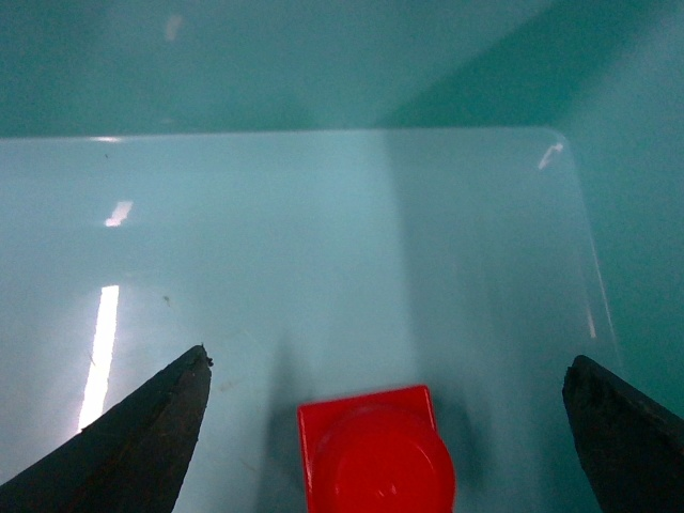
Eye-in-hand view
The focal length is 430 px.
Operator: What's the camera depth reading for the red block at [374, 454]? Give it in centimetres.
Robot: approx. 10.4 cm
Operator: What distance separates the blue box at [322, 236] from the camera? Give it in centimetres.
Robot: approx. 14.5 cm
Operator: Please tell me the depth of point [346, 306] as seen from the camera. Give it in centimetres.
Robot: approx. 13.9 cm
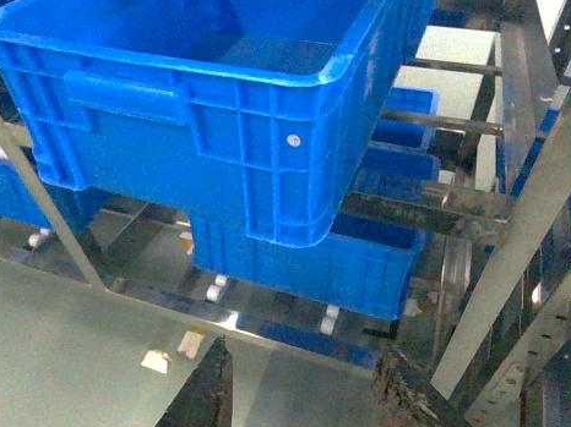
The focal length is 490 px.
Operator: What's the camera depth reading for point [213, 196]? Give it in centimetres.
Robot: approx. 44.0 cm
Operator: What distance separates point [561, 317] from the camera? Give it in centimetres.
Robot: approx. 61.8 cm
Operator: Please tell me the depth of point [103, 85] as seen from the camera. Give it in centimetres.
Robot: approx. 37.5 cm
